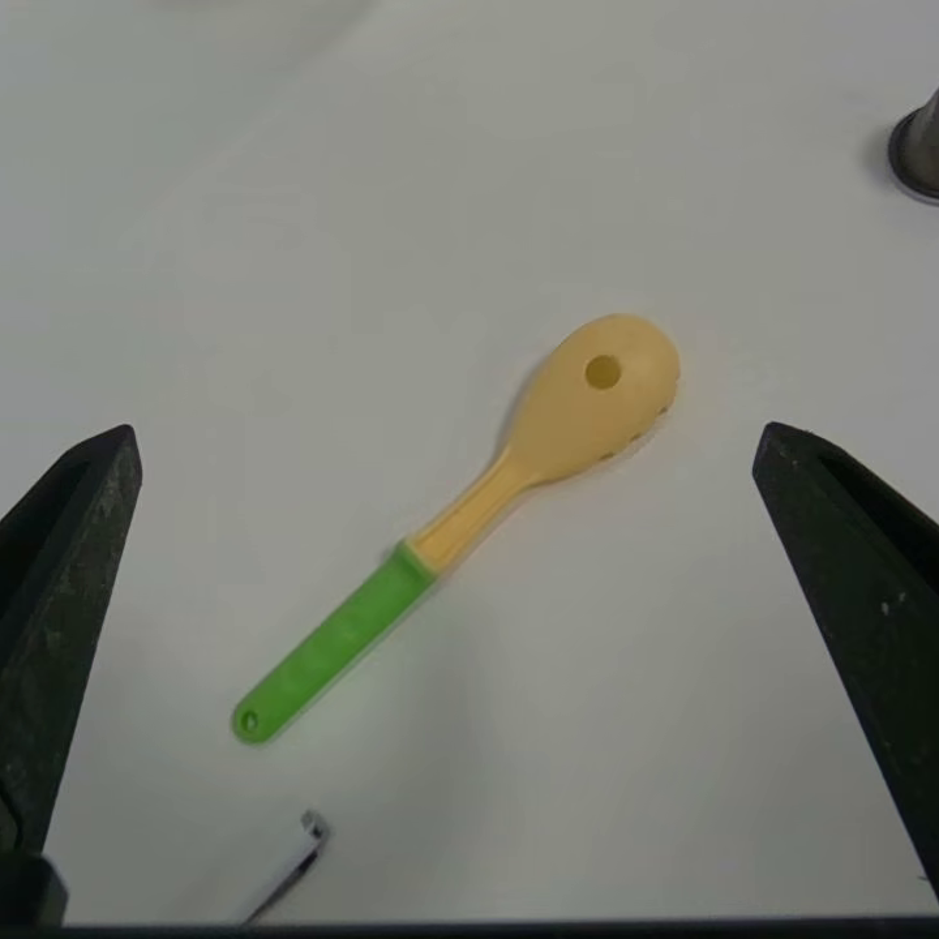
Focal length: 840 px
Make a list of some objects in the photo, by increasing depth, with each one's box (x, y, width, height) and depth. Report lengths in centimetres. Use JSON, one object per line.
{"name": "white marker", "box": [166, 810, 164, 115], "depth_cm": 24.4}
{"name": "wooden spoon green handle", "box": [233, 544, 203, 199], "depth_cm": 25.0}

